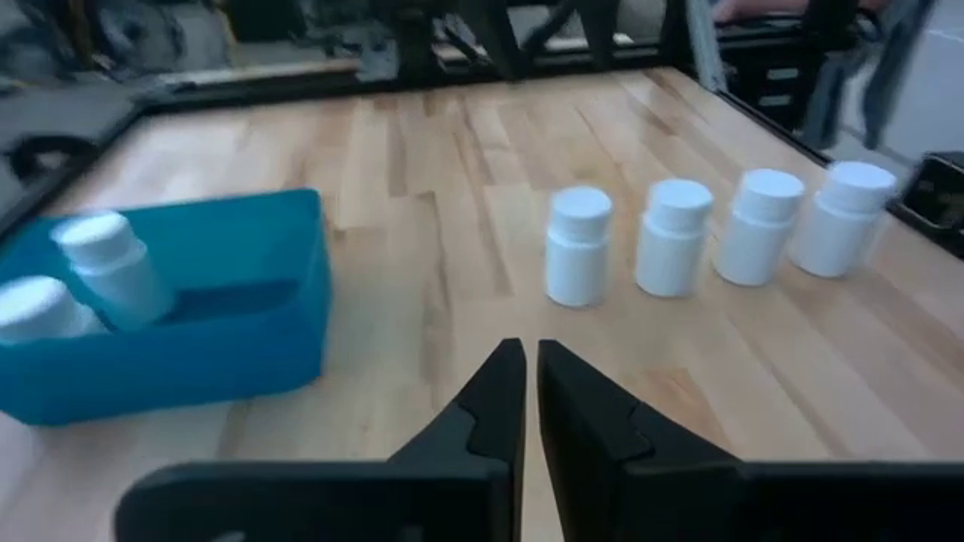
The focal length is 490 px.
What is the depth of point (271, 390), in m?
0.306
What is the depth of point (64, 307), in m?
0.261
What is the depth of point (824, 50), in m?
0.778
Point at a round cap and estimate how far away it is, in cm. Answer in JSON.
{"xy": [580, 216], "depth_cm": 30.2}
